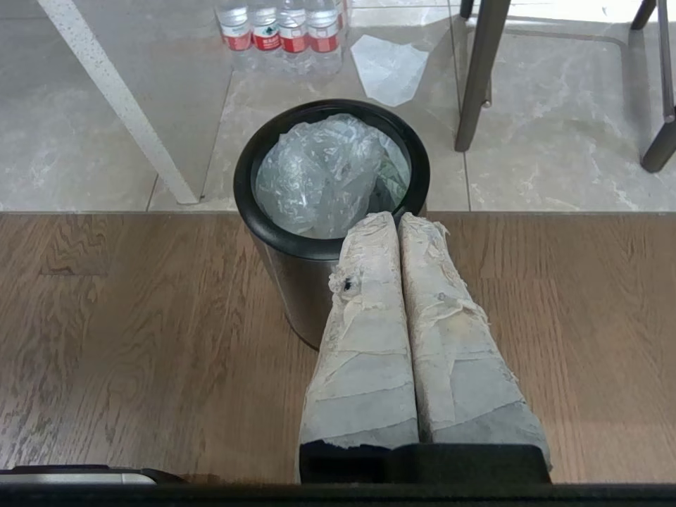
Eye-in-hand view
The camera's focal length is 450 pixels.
What's the camera depth reading for the surface at <372, 34>?
A) 50.1 cm
B) 109.6 cm
C) 239.9 cm
-> B) 109.6 cm
What's the camera depth reading for the surface at <20, 201>?
A) 195.5 cm
B) 282.5 cm
C) 135.3 cm
D) 93.6 cm
-> D) 93.6 cm
What's the camera depth reading for the surface at <564, 361>?
A) 16.7 cm
B) 26.8 cm
C) 68.8 cm
D) 42.9 cm
-> C) 68.8 cm
What's the camera depth reading for the surface at <155, 329>?
A) 77.4 cm
B) 41.0 cm
C) 146.0 cm
D) 21.7 cm
-> A) 77.4 cm
What's the camera depth reading for the surface at <576, 90>?
A) 67.5 cm
B) 47.5 cm
C) 96.1 cm
D) 33.4 cm
-> C) 96.1 cm
What's the camera depth reading for the surface at <636, 278>?
A) 116.3 cm
B) 181.8 cm
C) 284.2 cm
D) 74.4 cm
-> D) 74.4 cm
what is distance of the surface at <351, 56> to the camera
A) 187.9 cm
B) 60.1 cm
C) 106.3 cm
-> C) 106.3 cm
